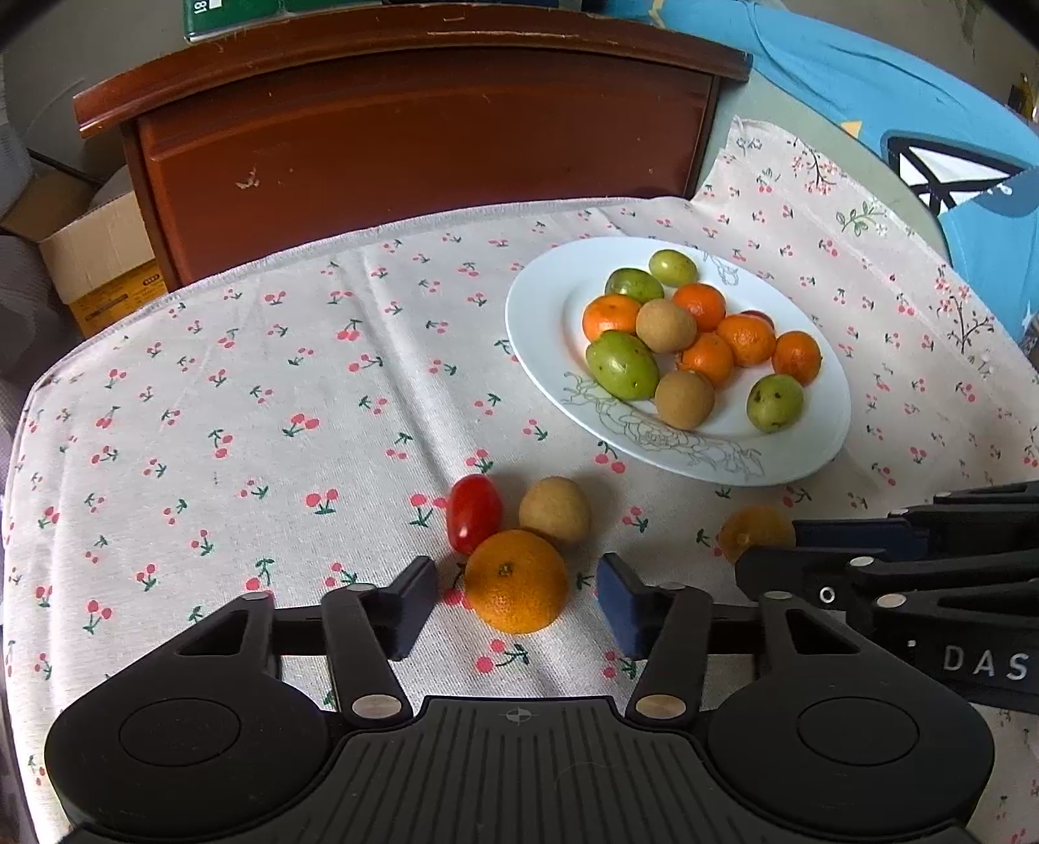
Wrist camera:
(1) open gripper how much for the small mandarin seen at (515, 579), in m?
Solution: about 0.034 m
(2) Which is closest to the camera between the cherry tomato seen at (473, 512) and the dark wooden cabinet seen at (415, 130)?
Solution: the cherry tomato
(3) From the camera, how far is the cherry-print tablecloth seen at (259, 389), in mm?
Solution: about 219 mm
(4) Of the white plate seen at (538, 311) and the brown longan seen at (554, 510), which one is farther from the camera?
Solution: the white plate
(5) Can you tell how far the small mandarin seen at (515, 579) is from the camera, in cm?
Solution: about 14.5 cm
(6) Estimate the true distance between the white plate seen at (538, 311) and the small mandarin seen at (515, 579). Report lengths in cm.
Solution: about 15.6 cm
